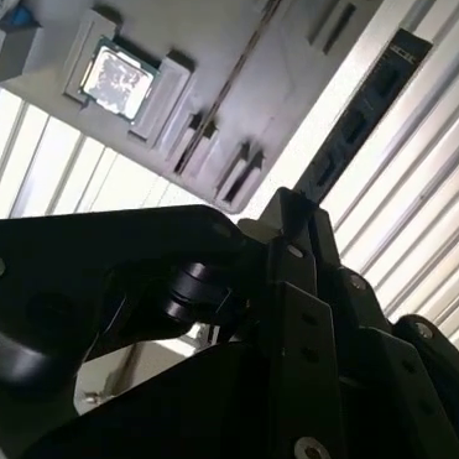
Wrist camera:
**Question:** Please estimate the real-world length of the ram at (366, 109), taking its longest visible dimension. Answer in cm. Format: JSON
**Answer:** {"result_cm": 5.4}

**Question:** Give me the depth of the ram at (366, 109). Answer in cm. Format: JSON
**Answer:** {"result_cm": 13.8}

